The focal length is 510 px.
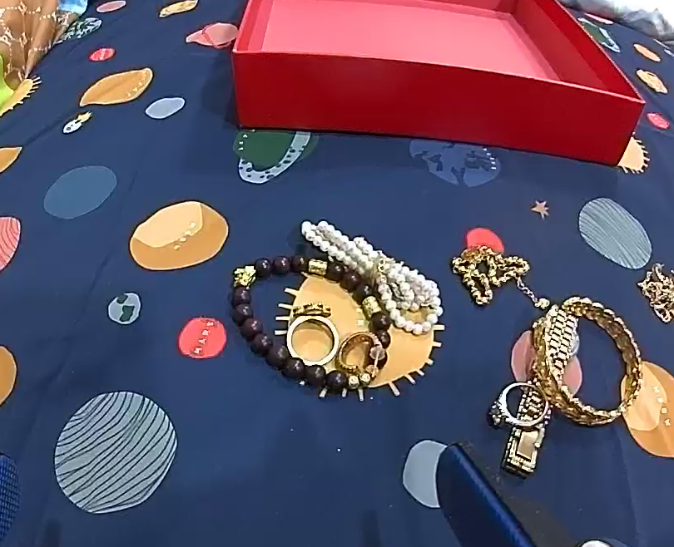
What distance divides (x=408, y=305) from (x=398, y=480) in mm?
72

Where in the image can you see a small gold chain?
(484, 271)

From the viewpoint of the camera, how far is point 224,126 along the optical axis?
0.28m

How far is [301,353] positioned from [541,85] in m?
0.19

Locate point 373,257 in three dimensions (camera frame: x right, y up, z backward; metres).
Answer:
(0.015, 0.007, -0.214)

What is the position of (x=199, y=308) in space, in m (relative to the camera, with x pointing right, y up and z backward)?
(-0.056, -0.014, -0.204)

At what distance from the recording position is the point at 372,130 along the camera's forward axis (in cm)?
28.1

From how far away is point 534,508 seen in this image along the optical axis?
0.09 metres

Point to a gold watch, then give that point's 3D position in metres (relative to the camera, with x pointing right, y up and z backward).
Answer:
(589, 357), at (0.115, -0.035, -0.208)

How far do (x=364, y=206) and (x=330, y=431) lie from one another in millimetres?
115

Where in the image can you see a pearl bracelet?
(377,271)

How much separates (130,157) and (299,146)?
9.4 centimetres

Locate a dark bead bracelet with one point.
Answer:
[264, 334]

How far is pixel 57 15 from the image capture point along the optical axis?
0.39 m

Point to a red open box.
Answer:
(423, 51)

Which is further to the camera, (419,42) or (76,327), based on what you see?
(419,42)

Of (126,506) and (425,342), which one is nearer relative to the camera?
(126,506)

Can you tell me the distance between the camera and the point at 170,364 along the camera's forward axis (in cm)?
18.7

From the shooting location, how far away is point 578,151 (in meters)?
0.28

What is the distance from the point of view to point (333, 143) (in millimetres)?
278

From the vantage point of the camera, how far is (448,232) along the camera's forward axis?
0.24m

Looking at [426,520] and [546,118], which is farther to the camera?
[546,118]
